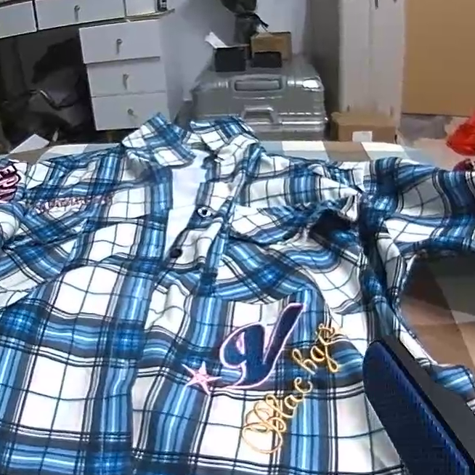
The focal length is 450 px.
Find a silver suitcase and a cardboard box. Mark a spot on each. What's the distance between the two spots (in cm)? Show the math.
Silver suitcase: at (279, 103), depth ≈ 148.2 cm
Cardboard box: at (348, 126), depth ≈ 149.7 cm
Offset across the image ≈ 26.4 cm
Depth offset = 149.7 − 148.2 = 1.5 cm
Distance = √(offset across the image² + depth offset²) = √(26.4² + 1.5²) = 26.4 cm
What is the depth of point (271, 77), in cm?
146.2
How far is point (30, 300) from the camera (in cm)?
30.4
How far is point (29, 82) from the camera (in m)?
1.951
